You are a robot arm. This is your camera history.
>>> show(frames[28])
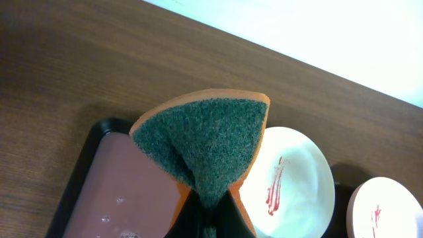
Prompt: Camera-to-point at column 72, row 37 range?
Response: 367 mm

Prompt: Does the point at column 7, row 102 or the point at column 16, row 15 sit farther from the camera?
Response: The point at column 16, row 15

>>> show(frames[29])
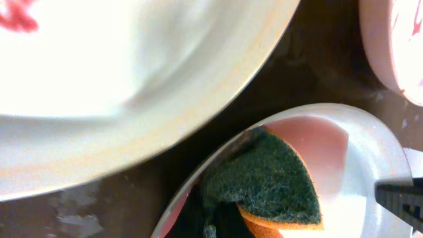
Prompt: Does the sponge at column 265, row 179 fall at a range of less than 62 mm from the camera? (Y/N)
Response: N

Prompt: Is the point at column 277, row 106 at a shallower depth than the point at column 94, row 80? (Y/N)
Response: N

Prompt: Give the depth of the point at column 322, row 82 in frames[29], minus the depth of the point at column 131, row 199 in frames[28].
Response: -159 mm

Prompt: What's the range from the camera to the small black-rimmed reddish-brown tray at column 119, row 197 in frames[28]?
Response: 284 mm

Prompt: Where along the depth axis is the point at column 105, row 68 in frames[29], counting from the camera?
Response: 79 mm

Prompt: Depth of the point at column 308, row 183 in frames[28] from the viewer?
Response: 374 mm

